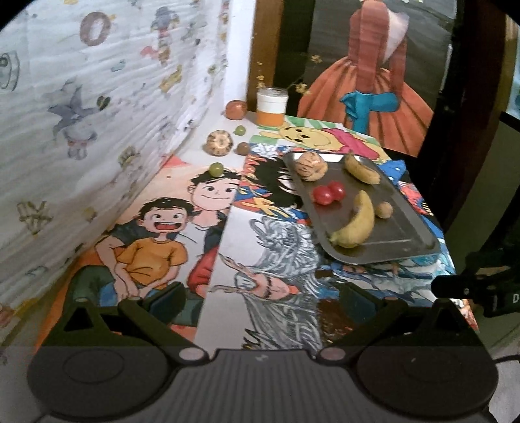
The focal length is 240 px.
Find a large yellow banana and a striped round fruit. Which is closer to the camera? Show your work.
Large yellow banana: pixel (356, 221), depth ≈ 29.2 cm
Striped round fruit: pixel (310, 166), depth ≈ 38.8 cm
Compare the depths: 29.2 < 38.8
Closer to the camera: large yellow banana
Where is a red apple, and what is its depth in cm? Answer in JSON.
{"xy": [236, 109], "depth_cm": 63.2}
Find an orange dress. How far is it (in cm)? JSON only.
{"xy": [374, 91], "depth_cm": 78.7}
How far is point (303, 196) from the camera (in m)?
0.360
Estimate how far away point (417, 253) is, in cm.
28.5
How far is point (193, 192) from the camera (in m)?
0.356
